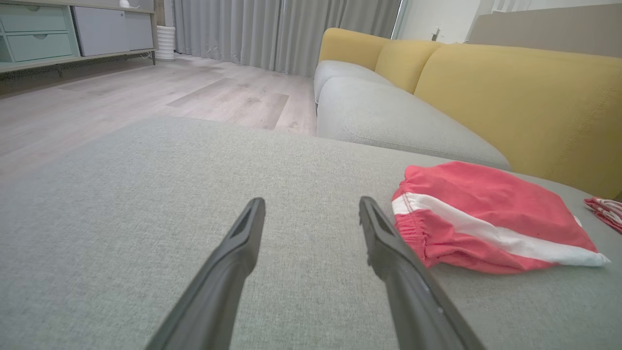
### camera to point x=560, y=226 distance pls
Spell it out.
Twenty-seven centimetres

### camera to point x=399, y=161 distance pls
Spell it out.
Forty-three centimetres

### camera to point x=366, y=277 distance pls
Spell it out.
Twenty-one centimetres

### camera to point x=373, y=224 distance pls
Spell it out.
Nine centimetres

### camera to point x=414, y=18 distance pls
Spell it out.
Two hundred fifty-six centimetres

### camera to point x=165, y=23 distance pls
Spell it out.
Two hundred eighty-three centimetres

### How much distance separates the camera from point x=250, y=240? Spell it out.
Eight centimetres

### How far are point x=165, y=23 and point x=560, y=226 from each other? Spell it out.
Three hundred ninety centimetres

